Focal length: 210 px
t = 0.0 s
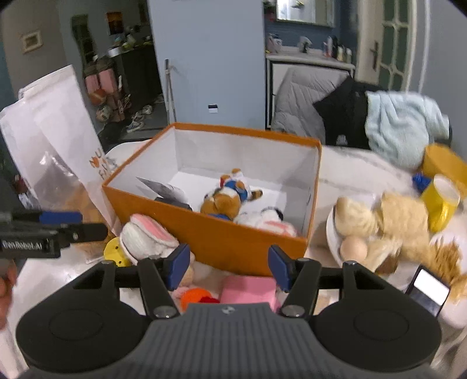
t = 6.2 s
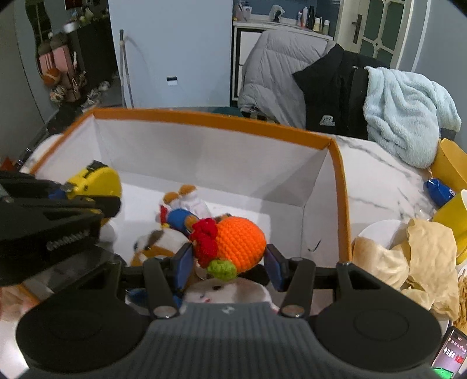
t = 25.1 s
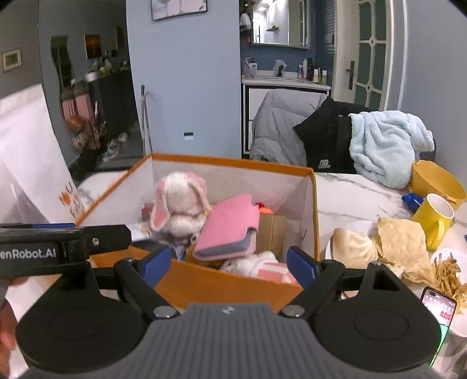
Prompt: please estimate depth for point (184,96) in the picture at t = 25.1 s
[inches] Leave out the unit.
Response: 64.9

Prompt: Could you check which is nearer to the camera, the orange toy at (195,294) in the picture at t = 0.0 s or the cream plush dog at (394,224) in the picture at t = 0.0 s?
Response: orange toy

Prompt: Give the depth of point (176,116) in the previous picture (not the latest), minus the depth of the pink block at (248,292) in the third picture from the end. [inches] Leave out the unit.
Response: -1.8

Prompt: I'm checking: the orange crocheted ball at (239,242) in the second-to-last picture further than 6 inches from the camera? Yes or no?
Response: No

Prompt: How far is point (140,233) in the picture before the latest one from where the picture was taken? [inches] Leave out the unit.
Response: 9.8

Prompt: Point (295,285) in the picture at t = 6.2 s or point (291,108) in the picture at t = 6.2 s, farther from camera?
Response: point (291,108) in the picture at t = 6.2 s

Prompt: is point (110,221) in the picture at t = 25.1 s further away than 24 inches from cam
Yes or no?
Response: No

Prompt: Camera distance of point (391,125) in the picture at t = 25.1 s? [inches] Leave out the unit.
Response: 19.2

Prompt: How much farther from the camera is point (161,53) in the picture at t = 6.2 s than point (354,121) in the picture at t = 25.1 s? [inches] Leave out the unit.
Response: 30.7

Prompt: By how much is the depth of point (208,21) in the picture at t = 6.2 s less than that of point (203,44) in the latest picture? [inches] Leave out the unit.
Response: 8.9

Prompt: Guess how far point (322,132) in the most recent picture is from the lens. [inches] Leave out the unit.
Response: 28.7

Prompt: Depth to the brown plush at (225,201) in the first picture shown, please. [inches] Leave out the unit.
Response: 12.8

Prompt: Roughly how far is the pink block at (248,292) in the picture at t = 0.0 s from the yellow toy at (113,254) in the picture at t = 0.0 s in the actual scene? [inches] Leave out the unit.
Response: 7.9

